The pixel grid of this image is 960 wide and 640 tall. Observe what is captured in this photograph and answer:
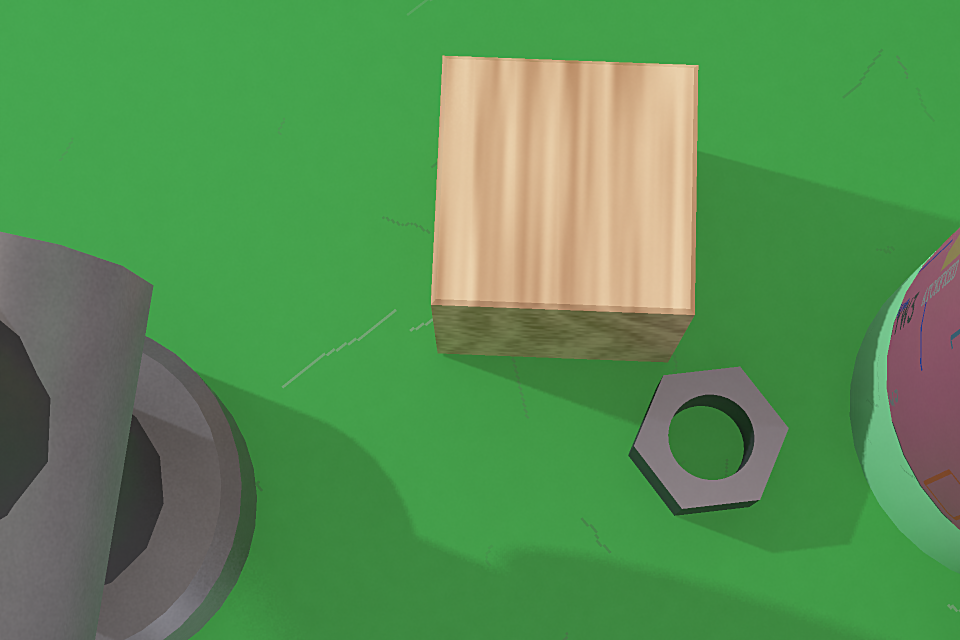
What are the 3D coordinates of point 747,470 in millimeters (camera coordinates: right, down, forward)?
(63, 35, 402)

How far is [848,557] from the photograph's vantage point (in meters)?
0.414

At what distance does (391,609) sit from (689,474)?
0.259 ft

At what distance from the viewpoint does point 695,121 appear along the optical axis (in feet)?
1.241

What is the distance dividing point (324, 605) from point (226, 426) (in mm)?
54

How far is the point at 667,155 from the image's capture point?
376 millimetres

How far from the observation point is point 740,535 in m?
0.415

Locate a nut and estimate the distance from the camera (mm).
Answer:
(735, 404), 407 mm

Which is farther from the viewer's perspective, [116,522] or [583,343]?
[583,343]

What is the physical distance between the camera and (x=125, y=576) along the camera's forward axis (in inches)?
14.92

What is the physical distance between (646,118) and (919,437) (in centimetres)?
9.1

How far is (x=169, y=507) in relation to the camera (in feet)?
1.254

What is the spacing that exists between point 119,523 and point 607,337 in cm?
12.0

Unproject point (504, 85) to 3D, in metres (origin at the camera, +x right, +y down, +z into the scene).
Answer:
(0.005, -0.052, 0.379)

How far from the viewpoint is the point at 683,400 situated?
15.95 inches

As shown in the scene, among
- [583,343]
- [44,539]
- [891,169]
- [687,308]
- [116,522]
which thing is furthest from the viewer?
[891,169]

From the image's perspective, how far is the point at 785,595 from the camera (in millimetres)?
412

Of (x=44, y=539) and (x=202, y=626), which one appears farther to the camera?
(x=202, y=626)
